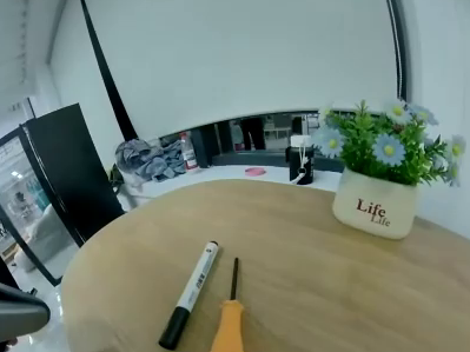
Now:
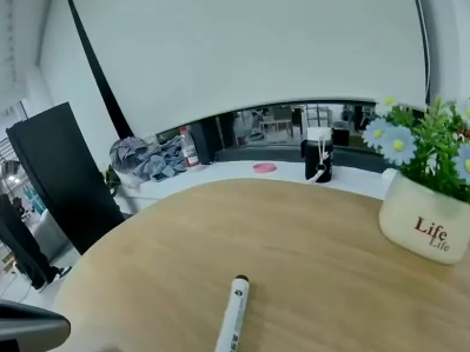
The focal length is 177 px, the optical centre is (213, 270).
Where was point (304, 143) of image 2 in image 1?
[288, 149]
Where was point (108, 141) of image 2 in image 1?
[114, 142]
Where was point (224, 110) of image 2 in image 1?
[223, 117]
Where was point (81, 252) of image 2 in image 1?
[80, 245]
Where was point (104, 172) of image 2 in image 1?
[108, 171]
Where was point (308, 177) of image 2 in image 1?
[291, 179]
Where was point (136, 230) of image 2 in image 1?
[138, 218]
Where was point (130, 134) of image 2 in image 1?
[135, 137]
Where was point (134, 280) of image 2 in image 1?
[135, 251]
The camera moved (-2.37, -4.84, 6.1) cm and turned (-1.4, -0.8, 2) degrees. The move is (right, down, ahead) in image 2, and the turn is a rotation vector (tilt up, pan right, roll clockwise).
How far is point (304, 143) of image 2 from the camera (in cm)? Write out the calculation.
Same point in image 1: (288, 149)
Lens distortion: too large to triangulate
Estimated depth: about 41.2 cm
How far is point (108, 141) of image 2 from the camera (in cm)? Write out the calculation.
Same point in image 1: (114, 142)
Lens distortion: too large to triangulate
Estimated depth: about 117.7 cm
